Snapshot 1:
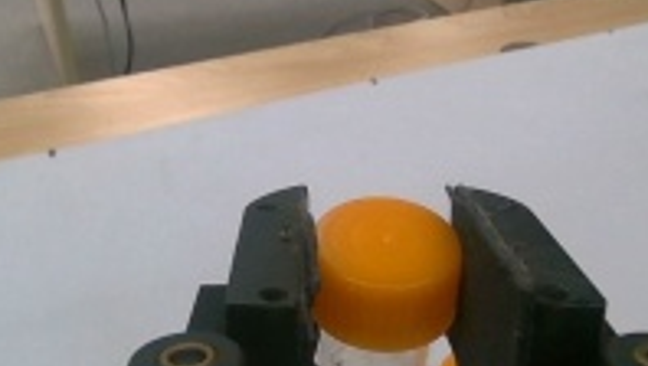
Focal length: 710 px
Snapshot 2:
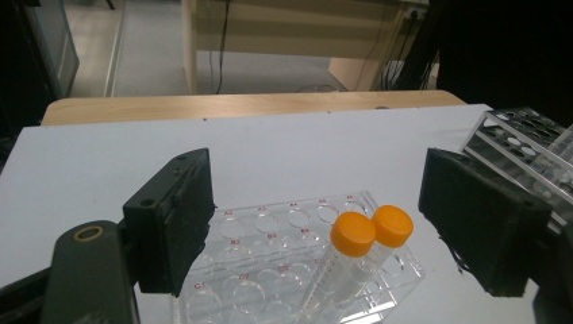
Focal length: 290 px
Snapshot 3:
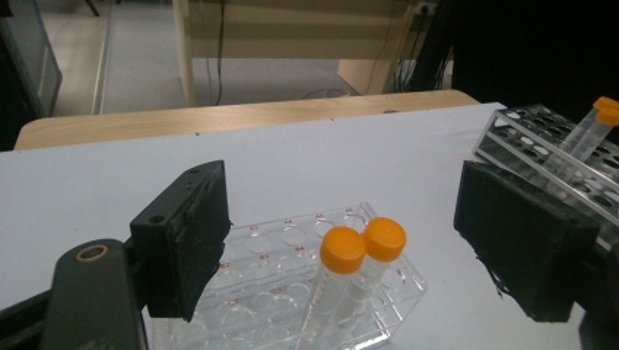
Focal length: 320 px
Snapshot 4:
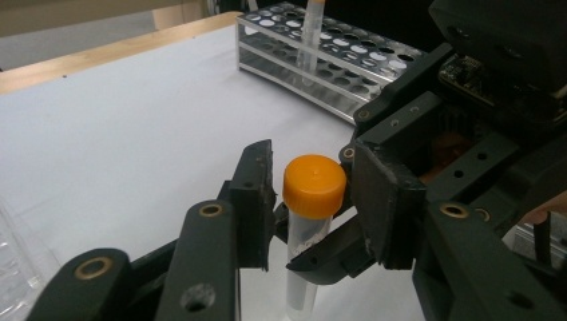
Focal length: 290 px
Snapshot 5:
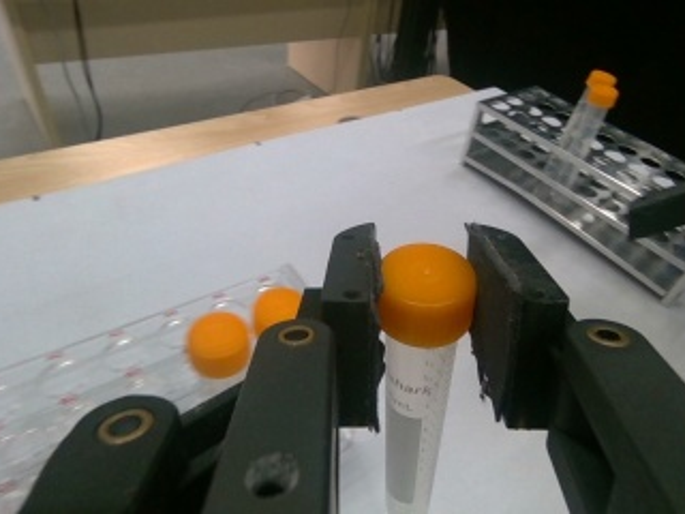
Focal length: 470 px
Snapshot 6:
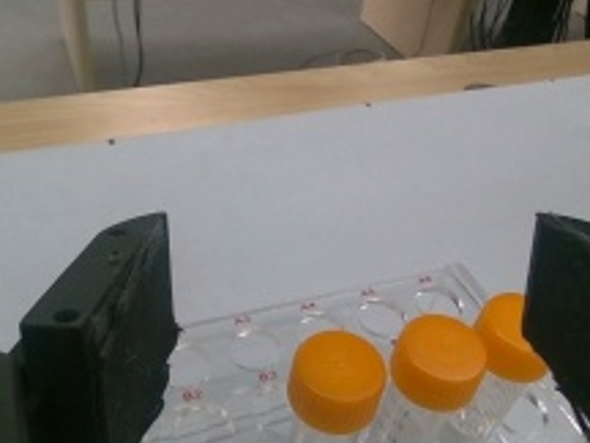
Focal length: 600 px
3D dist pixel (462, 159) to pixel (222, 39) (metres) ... 1.81
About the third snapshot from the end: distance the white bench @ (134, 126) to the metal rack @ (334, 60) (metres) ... 0.22
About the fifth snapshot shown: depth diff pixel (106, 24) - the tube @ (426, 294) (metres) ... 1.24
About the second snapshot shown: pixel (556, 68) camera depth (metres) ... 0.98
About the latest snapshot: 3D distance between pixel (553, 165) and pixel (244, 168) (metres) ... 0.23
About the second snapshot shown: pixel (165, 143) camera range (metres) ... 0.35
